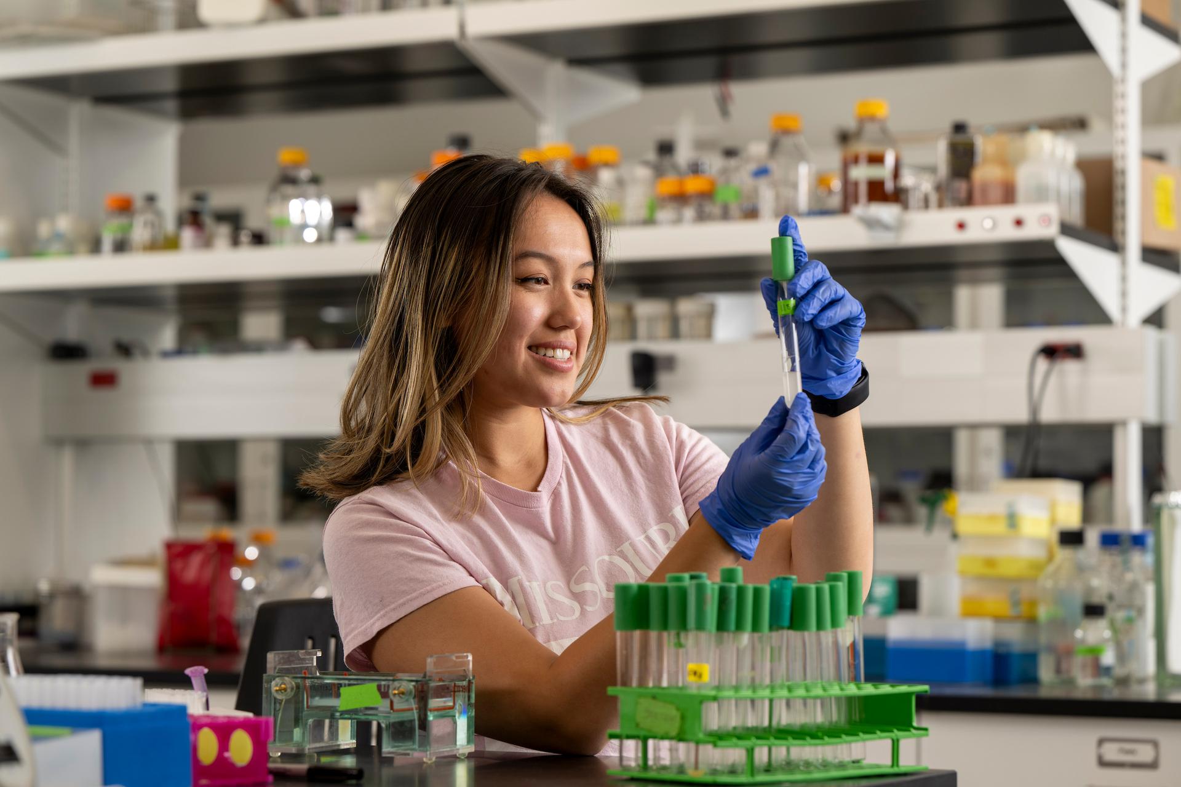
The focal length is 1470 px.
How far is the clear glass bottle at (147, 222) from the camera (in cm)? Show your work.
Endpoints: (148, 193), (147, 251)
Actual size ~ 13.2 cm
Apparent size = sqrt((148 - 147)**2 + (251 - 193)**2) = 58 px
Distance = focal length * actual size / apparent size = 1470 * 13.2 / 58 = 334.6 cm
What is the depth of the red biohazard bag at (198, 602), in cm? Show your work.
Endpoints: (198, 540), (198, 649)
Actual size ~ 23.3 cm
Apparent size = 649 - 540 = 109 px
Distance = focal length * actual size / apparent size = 1470 * 23.3 / 109 = 314.2 cm
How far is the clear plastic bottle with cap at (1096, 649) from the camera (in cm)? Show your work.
Endpoints: (1093, 603), (1093, 686)
Actual size ~ 14.1 cm
Apparent size = 686 - 603 = 83 px
Distance = focal length * actual size / apparent size = 1470 * 14.1 / 83 = 249.7 cm
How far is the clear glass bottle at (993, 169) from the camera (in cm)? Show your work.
Endpoints: (993, 133), (993, 205)
Actual size ~ 13.2 cm
Apparent size = 205 - 133 = 72 px
Distance = focal length * actual size / apparent size = 1470 * 13.2 / 72 = 269.5 cm
